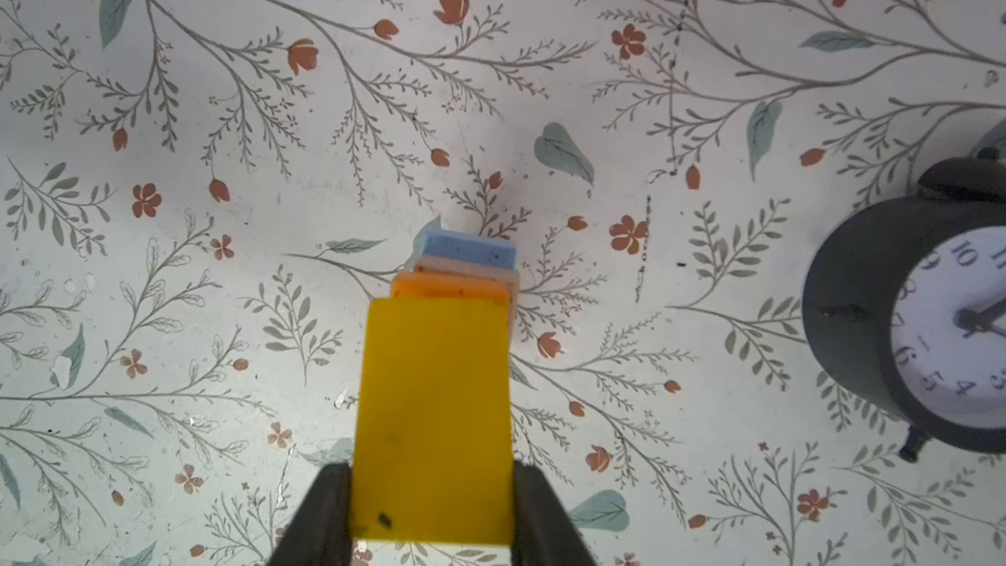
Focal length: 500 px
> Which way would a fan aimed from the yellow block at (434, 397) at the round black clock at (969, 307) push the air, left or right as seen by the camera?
right
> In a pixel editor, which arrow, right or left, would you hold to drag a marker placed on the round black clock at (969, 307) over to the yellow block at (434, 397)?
left
